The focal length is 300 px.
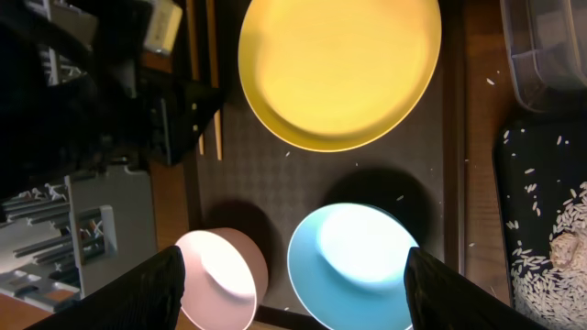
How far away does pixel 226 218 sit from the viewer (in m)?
0.356

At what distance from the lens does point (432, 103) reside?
25.0 cm

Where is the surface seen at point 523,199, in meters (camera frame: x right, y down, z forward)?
(0.182, 0.028, 0.231)

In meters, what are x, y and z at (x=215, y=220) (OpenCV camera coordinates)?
(-0.091, 0.070, 0.364)

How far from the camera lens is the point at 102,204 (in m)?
0.352

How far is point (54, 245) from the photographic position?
1.513ft

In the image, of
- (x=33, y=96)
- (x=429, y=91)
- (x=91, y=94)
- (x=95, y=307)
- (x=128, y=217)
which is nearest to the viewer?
(x=95, y=307)

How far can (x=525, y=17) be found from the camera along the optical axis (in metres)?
0.214

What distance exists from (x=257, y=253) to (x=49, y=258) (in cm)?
36.0

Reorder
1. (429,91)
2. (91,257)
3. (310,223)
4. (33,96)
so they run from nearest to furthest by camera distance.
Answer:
(33,96), (429,91), (310,223), (91,257)

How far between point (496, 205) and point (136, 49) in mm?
301

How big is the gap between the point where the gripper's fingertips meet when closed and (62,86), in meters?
0.189

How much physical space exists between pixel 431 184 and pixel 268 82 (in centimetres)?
18.4

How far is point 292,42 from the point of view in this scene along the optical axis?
293 mm

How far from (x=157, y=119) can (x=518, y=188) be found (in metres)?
0.287

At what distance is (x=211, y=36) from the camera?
13.17 inches

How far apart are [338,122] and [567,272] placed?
0.697 feet

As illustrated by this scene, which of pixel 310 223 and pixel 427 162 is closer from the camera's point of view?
pixel 427 162

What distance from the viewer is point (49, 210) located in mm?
473

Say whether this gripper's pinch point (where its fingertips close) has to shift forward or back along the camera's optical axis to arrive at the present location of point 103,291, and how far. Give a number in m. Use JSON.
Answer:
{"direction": "back", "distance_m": 0.023}

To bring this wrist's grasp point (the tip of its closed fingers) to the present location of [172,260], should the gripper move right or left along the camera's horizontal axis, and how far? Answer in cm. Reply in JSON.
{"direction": "left", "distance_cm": 3.6}

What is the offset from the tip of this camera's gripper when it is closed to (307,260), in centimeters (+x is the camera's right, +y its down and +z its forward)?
(1.7, 6.0, 19.5)

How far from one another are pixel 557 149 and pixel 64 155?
1.129ft

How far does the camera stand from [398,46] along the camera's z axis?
0.828 feet

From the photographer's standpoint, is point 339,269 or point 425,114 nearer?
point 425,114

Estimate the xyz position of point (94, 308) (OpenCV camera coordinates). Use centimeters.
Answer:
(-4.4, 3.3, 6.6)
